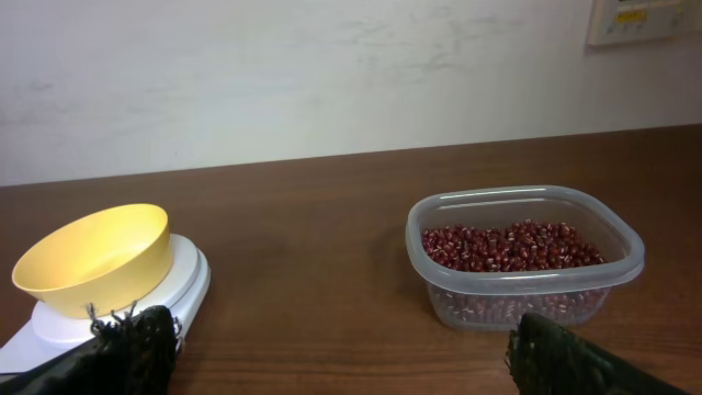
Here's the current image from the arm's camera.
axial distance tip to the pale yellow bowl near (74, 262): 20.7 centimeters
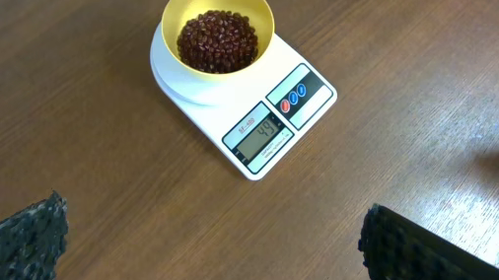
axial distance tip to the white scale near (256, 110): 26.3 centimeters
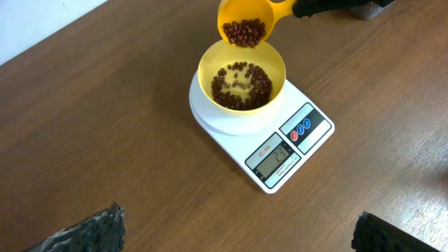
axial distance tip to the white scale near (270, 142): 26.1 centimeters
